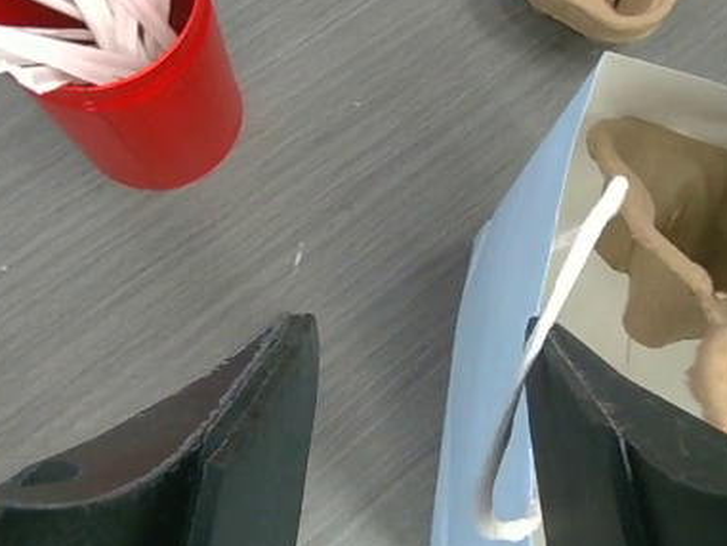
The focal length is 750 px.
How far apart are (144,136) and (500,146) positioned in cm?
23.0

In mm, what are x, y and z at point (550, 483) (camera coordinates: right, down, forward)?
(30, 33, 117)

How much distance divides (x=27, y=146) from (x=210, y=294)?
0.151m

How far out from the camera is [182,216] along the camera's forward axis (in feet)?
1.587

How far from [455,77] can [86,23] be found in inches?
9.20

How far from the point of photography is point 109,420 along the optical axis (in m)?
0.461

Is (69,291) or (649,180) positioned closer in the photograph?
(649,180)

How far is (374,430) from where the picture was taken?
0.464m

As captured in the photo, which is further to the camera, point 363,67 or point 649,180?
point 363,67

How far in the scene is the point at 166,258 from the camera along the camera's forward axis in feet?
1.571

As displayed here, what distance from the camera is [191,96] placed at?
387 mm

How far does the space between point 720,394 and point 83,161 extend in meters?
0.415

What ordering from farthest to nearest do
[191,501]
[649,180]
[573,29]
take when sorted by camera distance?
[573,29] → [649,180] → [191,501]

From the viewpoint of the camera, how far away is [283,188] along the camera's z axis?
19.25 inches

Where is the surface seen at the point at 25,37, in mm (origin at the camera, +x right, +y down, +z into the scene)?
(-139, -98, 318)

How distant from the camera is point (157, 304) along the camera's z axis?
0.473 metres

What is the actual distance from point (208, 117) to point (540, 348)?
1.101 feet

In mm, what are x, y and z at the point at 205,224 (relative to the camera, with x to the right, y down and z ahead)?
(-99, -31, 483)

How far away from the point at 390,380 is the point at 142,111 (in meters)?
0.215

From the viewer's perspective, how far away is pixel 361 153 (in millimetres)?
495

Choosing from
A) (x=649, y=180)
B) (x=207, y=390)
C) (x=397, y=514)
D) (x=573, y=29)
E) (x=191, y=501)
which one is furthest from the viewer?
(x=573, y=29)

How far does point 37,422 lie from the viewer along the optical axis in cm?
45.9
